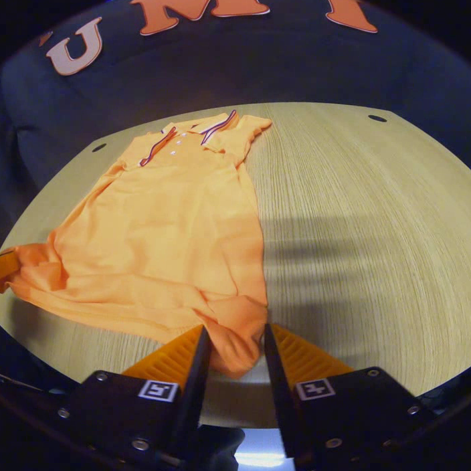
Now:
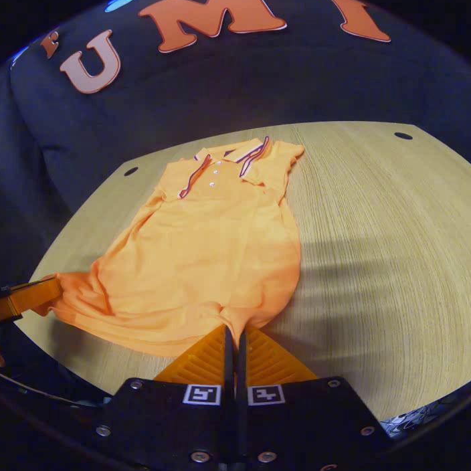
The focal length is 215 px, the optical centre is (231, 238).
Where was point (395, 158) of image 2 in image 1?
[366, 137]
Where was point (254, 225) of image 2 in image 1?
[209, 186]
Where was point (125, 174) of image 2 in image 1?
[93, 150]
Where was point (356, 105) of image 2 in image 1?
[331, 88]
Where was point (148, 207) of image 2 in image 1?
[107, 176]
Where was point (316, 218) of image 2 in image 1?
[275, 181]
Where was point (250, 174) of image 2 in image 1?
[212, 143]
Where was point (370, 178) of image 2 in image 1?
[338, 149]
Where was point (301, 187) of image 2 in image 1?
[263, 154]
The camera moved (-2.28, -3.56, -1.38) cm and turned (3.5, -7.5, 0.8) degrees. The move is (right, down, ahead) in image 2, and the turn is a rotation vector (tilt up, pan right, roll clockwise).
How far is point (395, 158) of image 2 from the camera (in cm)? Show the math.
Match in image 1: (366, 137)
Lens distortion: too large to triangulate
Depth by eye ≈ 30.2 cm
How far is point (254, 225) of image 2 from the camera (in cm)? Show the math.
Match in image 1: (209, 186)
Lens distortion: too large to triangulate
Depth by eye ≈ 26.8 cm
